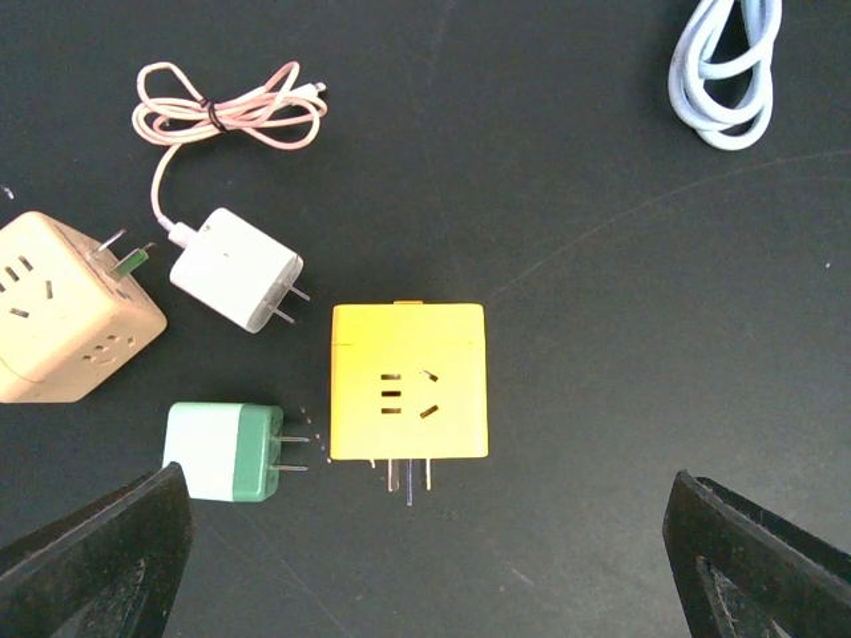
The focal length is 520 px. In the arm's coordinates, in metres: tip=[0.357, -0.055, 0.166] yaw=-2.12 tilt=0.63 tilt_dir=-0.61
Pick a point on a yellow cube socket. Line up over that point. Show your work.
Yellow cube socket: at (408, 375)
Where the gripper would land: (420, 461)
Error right in the image ~ -0.004 m
Error up in the image ~ 0.032 m
Image right, in the arm's axes = (cos(yaw), sin(yaw)) = (cos(-2.12), sin(-2.12)) = (-0.522, -0.853)
Image up, in the arm's axes = (-sin(yaw), cos(yaw)) = (0.853, -0.522)
Move = error right * image right + error up * image up = -0.004 * (-0.522, -0.853) + 0.032 * (0.853, -0.522) = (0.029, -0.013) m
Goal = tip + move = (0.357, -0.055) + (0.029, -0.013) = (0.386, -0.068) m
Distance to move = sqrt(0.029**2 + (-0.013)**2) = 0.032 m
Lined up before moving (within 0.02 m)? 0.032 >= 0.02, so no
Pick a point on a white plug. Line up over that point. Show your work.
White plug: at (234, 269)
Where the gripper would land: (420, 461)
Error right in the image ~ -0.082 m
Error up in the image ~ 0.081 m
Image right, in the arm's axes = (cos(yaw), sin(yaw)) = (cos(-2.12), sin(-2.12)) = (-0.522, -0.853)
Image up, in the arm's axes = (-sin(yaw), cos(yaw)) = (0.853, -0.522)
Move = error right * image right + error up * image up = -0.082 * (-0.522, -0.853) + 0.081 * (0.853, -0.522) = (0.112, 0.028) m
Goal = tip + move = (0.357, -0.055) + (0.112, 0.028) = (0.469, -0.027) m
Distance to move = sqrt(0.112**2 + 0.028**2) = 0.115 m
Lined up before moving (within 0.02 m)? 0.115 >= 0.02, so no
